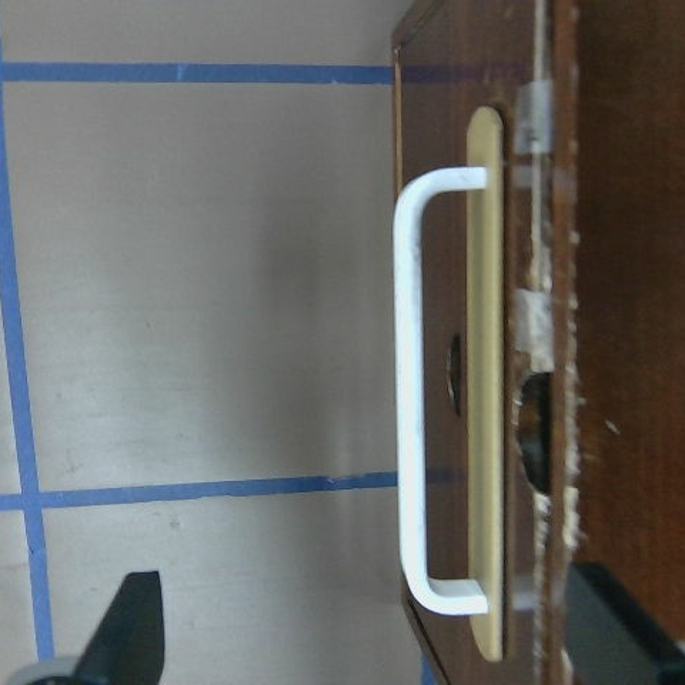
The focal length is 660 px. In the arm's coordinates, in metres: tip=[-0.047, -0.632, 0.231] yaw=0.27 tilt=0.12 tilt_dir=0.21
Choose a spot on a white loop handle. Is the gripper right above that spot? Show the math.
White loop handle: pixel (451, 598)
Going straight down, the gripper lands at: (284, 393)
Offset right in the image ≈ 0.050 m
Offset up in the image ≈ -0.051 m
Image right, in the arm's axes = (cos(yaw), sin(yaw)) = (cos(0.27), sin(0.27)) = (0.964, 0.267)
Image up, in the arm's axes = (-sin(yaw), cos(yaw)) = (-0.267, 0.964)
Move = offset right · image right + offset up · image up = 0.050 · (0.964, 0.267) + (-0.051) · (-0.267, 0.964) = (0.062, -0.036) m
New position = tip + move = (-0.047, -0.632) + (0.062, -0.036) = (0.015, -0.668) m
Length of the move = √(0.062² + (-0.036)²) = 0.072 m
Lined up (within 0.02 m)? 0.072 ≥ 0.02, so no
